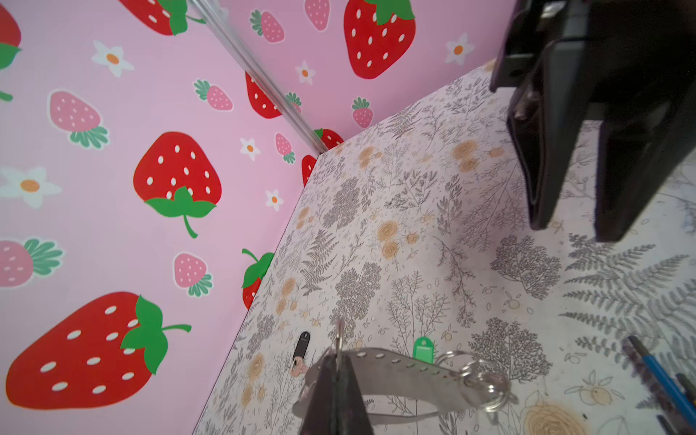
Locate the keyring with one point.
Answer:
(423, 351)

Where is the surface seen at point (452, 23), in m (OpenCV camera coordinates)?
(0.251, -0.417, 0.528)

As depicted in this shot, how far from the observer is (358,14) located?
56.4 cm

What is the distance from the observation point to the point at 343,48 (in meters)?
0.63

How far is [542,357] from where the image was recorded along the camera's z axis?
212 mm

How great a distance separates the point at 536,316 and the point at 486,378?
0.239 feet

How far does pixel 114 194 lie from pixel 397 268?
52.8 cm

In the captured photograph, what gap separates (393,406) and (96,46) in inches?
30.12

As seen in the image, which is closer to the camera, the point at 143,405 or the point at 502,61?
the point at 502,61

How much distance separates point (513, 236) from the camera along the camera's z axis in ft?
0.93

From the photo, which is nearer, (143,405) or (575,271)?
(575,271)

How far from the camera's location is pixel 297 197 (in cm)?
78.5

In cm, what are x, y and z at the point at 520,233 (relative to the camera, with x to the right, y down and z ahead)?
(21.2, 0.5, 28.0)

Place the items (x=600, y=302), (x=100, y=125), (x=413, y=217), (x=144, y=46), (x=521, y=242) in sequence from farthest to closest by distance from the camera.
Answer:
1. (x=144, y=46)
2. (x=100, y=125)
3. (x=413, y=217)
4. (x=521, y=242)
5. (x=600, y=302)

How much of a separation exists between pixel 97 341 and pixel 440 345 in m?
0.54

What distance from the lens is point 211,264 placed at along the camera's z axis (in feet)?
1.84

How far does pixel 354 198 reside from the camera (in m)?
0.55

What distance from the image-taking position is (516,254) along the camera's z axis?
27.1 centimetres
